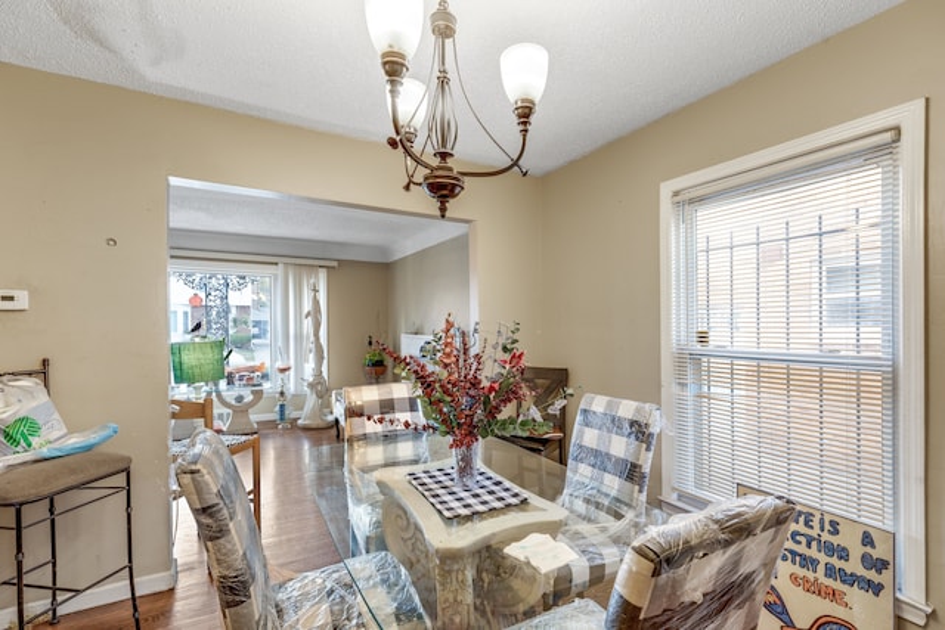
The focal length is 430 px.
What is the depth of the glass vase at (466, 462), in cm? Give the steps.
Edges: (466, 444), (466, 490)
Actual size ≈ 17.3 cm
Size in pixels = 490 - 444 = 46 px
Depth = focal length · actual size / size in pixels = 430 · 17.3 / 46 = 161.7 cm
